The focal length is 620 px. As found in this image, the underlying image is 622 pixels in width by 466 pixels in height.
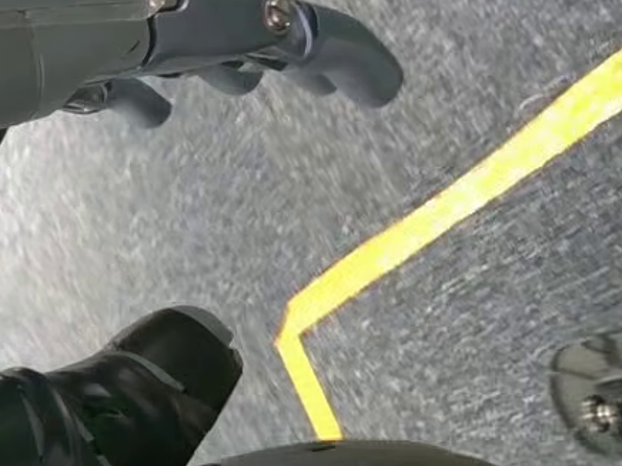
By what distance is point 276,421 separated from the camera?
43.3 centimetres

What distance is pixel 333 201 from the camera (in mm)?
373

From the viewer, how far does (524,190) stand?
303 millimetres

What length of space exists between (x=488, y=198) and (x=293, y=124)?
128 millimetres

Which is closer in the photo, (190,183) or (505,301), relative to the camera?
(505,301)

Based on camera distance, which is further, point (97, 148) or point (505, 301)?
point (97, 148)

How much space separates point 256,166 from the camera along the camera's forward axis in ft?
1.33

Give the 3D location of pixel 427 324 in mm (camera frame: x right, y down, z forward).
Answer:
(62, 50, 346)

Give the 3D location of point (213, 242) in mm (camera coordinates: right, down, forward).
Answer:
(-72, 7, 445)

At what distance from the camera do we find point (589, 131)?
0.28 metres

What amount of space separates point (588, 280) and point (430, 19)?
0.15m

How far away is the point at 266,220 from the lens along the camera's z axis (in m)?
0.41

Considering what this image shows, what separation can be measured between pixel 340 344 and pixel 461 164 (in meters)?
0.13

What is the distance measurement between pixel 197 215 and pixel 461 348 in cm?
21.2

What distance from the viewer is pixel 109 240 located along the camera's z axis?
52.8 cm

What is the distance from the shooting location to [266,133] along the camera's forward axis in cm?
39.8

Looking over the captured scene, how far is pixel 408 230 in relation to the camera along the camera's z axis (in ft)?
1.13

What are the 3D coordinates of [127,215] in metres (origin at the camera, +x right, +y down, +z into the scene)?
(-0.155, -0.014, 0.506)

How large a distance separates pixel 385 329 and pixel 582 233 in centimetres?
12.0

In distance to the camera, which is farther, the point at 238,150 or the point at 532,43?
the point at 238,150

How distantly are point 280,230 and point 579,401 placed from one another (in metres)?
0.19
